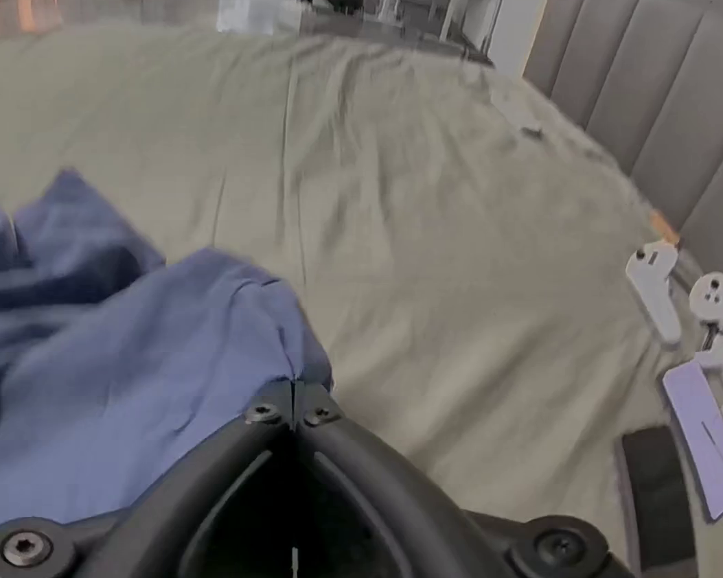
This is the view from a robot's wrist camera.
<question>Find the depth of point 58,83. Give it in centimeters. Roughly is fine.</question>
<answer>About 42 cm.</answer>
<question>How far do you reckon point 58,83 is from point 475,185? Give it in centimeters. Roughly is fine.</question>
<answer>Looks like 65 cm.</answer>
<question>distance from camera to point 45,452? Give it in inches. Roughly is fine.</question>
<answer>6 in from the camera.</answer>
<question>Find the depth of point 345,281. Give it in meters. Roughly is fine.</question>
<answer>The camera is 0.31 m from point 345,281.</answer>
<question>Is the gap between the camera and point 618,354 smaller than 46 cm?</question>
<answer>yes</answer>
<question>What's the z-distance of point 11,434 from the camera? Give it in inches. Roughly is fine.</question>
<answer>Roughly 6 in from the viewpoint.</answer>
